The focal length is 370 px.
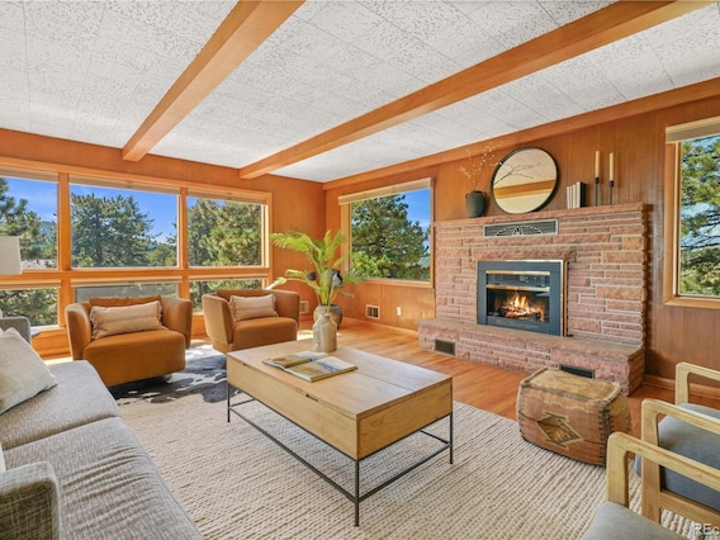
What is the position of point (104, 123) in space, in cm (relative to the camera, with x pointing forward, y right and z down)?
(383, -258, -148)

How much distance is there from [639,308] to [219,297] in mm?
4076

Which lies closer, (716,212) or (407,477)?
(407,477)

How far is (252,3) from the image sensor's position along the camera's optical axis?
190 cm

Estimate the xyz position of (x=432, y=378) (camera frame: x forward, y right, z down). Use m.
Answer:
(2.06, 0.41, 0.60)

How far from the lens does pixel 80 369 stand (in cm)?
232

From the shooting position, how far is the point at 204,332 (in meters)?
5.34

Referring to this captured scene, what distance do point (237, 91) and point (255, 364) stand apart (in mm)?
2211

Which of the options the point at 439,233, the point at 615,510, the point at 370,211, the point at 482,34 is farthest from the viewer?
the point at 370,211

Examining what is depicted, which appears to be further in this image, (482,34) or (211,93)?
(211,93)

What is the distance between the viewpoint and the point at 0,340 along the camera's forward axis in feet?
6.25

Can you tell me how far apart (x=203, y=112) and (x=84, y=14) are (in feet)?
4.54

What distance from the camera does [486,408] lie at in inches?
111

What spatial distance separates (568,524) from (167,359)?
3124mm

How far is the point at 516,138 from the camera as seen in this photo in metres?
4.00

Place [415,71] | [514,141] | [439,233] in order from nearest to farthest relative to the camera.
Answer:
[415,71], [514,141], [439,233]

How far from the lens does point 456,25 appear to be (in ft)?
7.09

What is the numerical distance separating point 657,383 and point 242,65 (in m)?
4.24

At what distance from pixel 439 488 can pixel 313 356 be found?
1.04 m

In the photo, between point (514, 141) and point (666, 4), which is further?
point (514, 141)

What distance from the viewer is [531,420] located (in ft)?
7.31

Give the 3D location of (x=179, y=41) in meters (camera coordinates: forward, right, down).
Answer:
(2.39, -1.14, -1.45)

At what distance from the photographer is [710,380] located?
299 centimetres
